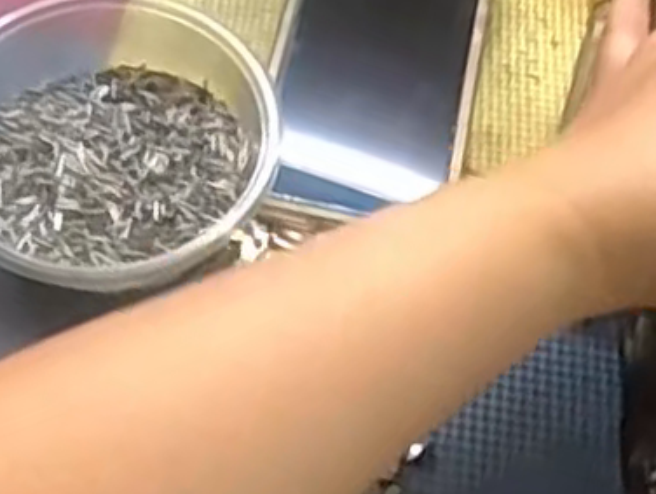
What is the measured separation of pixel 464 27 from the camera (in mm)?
437

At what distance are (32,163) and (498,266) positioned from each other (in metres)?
0.178

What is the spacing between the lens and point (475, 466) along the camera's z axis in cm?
36.1

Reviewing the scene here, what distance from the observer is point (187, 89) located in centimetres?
39.7

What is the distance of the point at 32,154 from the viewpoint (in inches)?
14.90

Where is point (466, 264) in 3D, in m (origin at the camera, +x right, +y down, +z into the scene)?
(0.033, 0.004, 0.274)

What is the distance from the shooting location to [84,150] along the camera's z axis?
0.380 m

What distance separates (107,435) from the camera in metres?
0.229

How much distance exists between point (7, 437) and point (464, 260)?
0.384 ft

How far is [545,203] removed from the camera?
0.284 metres

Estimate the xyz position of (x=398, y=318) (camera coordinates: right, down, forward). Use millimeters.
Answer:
(16, 17, 265)

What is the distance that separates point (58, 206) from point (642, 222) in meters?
0.184

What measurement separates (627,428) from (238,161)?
0.153 meters

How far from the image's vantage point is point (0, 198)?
0.363 m

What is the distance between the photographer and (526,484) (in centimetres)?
36.2

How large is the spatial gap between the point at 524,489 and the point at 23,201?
187mm

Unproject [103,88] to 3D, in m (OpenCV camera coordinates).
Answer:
(-0.082, -0.058, 0.399)

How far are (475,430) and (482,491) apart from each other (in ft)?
0.067
